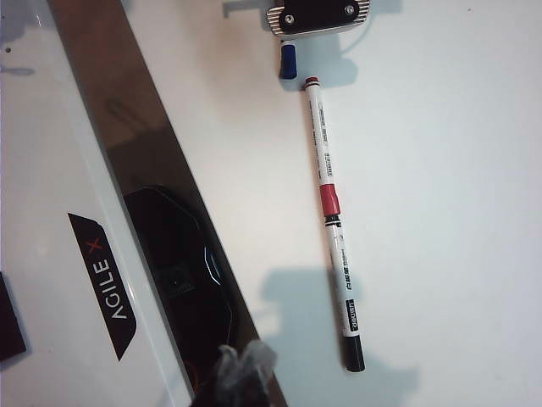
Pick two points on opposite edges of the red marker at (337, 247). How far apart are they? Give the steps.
Actual size ≈ 29.0 cm
Endpoints: (312, 77), (356, 370)
Apparent size = √((356 − 312)² + (370 − 77)²) = 296 px
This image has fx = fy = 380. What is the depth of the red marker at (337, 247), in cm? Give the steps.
Depth = focal length × actual size ÷ apparent size = 380 × 29.0 ÷ 296 = 37.2 cm
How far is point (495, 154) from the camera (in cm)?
40.5
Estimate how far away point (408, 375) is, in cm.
37.0
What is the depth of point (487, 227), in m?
0.393
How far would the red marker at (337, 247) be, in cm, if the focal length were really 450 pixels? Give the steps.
Depth = focal length × actual size ÷ apparent size = 450 × 29.0 ÷ 296 = 44.1 cm
